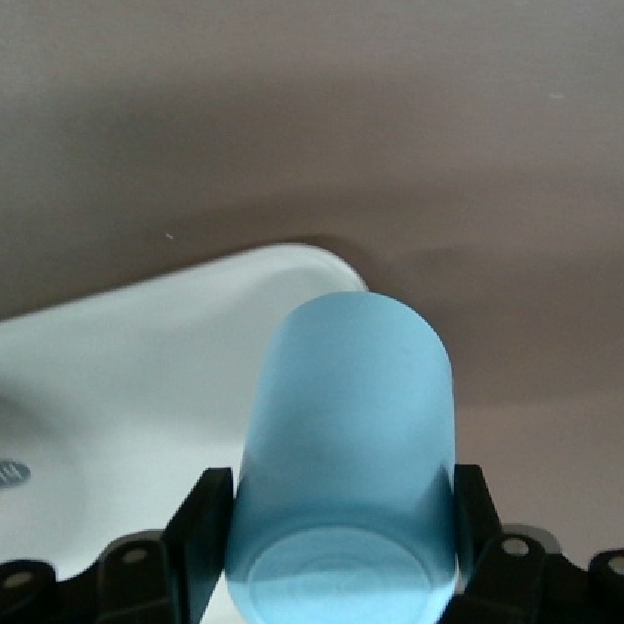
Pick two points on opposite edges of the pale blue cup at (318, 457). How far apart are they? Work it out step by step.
Physical size ≈ 5.6 cm
Opposite edges: (242, 457), (454, 457)
Size in pixels = 454 − 242 = 212 px
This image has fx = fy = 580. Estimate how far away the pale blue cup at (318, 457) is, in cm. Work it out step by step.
Distance from the camera = focal length × physical size ÷ size in pixels = 580 × 5.6 ÷ 212 = 15.3 cm
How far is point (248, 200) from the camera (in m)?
0.235
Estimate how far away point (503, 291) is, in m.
0.252
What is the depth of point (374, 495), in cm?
12.7
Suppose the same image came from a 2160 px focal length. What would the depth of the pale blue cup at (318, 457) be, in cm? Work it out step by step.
Distance from the camera = focal length × physical size ÷ size in pixels = 2160 × 5.6 ÷ 212 = 57.1 cm
